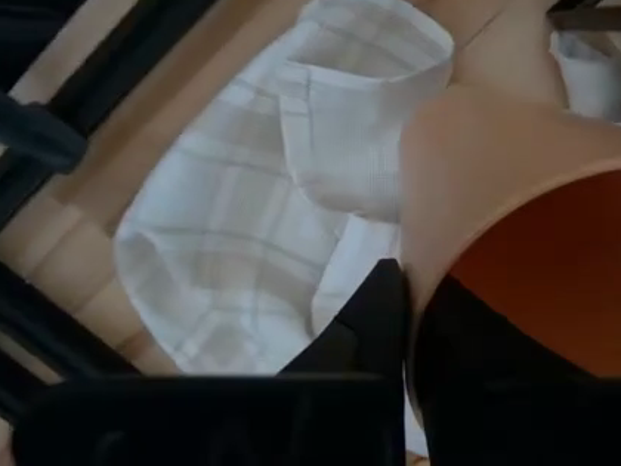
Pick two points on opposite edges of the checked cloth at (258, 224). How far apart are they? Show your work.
True size ≈ 21.6 cm
Opposite edges: (155, 336), (441, 28)
Apparent size = √((441 − 155)² + (336 − 28)²) = 420 px
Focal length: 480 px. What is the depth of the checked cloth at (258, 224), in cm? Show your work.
Depth = focal length × true size / apparent size = 480 × 21.6 / 420 = 24.7 cm
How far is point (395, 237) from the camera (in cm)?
23.6
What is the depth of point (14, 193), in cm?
24.7
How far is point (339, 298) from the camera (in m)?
0.25
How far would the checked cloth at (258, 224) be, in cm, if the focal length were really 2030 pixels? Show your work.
Depth = focal length × true size / apparent size = 2030 × 21.6 / 420 = 104.4 cm
